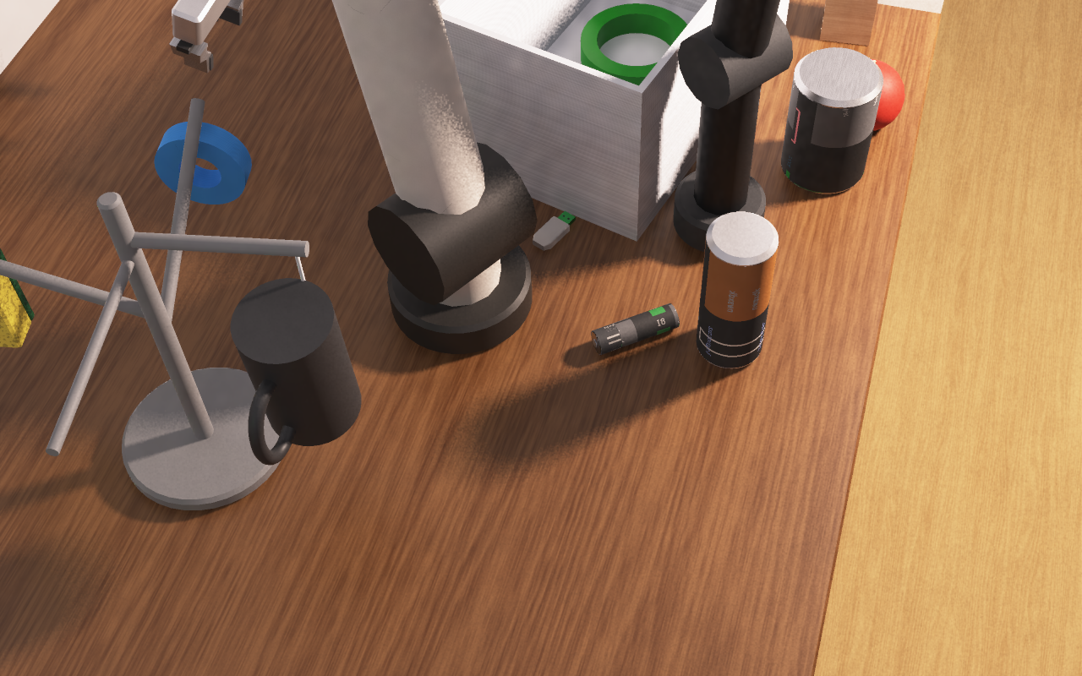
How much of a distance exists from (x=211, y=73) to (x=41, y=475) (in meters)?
0.46

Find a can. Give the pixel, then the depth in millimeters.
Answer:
(735, 288), 1002 millimeters

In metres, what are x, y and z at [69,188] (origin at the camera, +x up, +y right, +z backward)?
(0.136, -0.428, -1.233)

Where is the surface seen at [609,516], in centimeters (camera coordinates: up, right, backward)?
(-13.3, 5.0, -100.7)

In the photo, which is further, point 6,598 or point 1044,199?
point 1044,199

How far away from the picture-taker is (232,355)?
3.644ft

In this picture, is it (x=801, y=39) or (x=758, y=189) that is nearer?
(x=758, y=189)

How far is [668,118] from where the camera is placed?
1115 millimetres

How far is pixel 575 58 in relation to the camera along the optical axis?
51.77 inches

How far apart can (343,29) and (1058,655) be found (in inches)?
47.69

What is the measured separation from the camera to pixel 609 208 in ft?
3.81

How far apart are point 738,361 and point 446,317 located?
23.4cm

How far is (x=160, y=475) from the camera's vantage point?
102.5cm

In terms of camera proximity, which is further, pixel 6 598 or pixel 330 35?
pixel 330 35

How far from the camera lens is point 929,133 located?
2.21 m

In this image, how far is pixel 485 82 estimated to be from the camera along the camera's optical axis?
1128 mm

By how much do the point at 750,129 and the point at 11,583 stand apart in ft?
2.15

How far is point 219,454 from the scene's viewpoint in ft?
3.40
